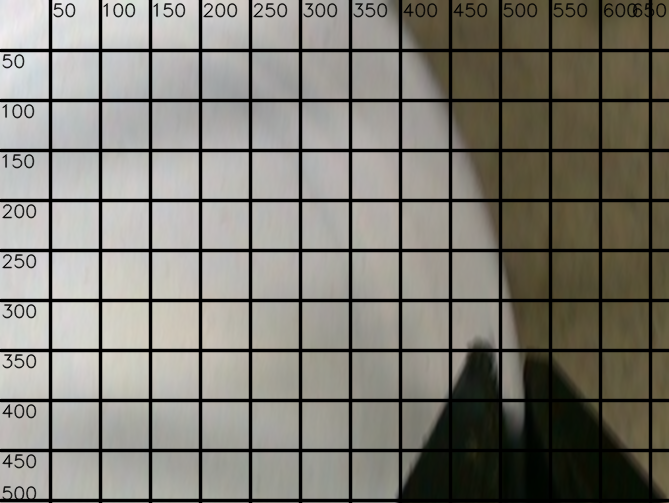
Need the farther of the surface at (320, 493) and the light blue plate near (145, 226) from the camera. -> the light blue plate near (145, 226)
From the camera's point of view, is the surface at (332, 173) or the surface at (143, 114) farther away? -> the surface at (143, 114)
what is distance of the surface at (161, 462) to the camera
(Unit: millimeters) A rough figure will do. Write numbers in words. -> one hundred forty-three millimetres
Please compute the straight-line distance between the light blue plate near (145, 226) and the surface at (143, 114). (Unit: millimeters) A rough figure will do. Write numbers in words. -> twenty-three millimetres
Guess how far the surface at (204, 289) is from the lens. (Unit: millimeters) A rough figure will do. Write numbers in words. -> one hundred forty millimetres
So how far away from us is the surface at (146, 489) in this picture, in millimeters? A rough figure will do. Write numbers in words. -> one hundred forty-five millimetres
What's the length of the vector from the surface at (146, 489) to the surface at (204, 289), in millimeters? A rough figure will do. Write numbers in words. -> forty-one millimetres
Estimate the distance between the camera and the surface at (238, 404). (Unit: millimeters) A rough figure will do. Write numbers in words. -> one hundred thirty-five millimetres
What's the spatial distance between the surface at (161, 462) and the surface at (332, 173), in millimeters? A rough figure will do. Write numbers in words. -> sixty-five millimetres
